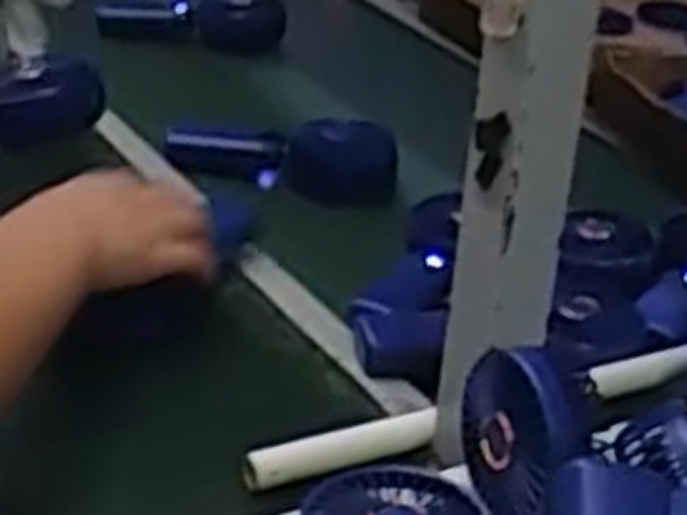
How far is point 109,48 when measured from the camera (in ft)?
4.829

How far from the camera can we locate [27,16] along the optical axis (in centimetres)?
121.4

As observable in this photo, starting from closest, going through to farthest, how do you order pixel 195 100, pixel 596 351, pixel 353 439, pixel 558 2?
pixel 558 2 < pixel 353 439 < pixel 596 351 < pixel 195 100

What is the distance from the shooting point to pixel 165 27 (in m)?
1.522

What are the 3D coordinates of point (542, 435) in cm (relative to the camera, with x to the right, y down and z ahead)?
(9.7, 8.7, 69.3)

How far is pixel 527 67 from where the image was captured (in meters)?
0.677

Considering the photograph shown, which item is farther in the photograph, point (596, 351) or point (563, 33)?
point (596, 351)

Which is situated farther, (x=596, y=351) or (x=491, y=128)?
(x=596, y=351)

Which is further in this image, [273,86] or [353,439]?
[273,86]

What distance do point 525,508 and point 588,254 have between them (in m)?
0.366

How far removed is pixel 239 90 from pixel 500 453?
85.5 cm

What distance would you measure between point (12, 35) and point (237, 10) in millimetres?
369

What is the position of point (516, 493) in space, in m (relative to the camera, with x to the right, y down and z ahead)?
(0.085, 0.116, 0.701)

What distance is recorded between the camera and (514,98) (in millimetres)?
687

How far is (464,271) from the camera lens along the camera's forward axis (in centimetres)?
72.6

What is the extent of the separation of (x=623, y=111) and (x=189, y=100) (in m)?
0.445

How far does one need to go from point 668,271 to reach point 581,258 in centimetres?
6.7

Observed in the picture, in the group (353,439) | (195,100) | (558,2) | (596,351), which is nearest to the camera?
(558,2)

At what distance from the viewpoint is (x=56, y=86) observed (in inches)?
40.01

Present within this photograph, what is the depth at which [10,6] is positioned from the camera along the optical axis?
119.8cm

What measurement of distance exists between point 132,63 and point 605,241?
0.630 metres

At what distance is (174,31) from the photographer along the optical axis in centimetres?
152.3

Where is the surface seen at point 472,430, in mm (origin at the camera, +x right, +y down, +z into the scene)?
(65, 87, 720)
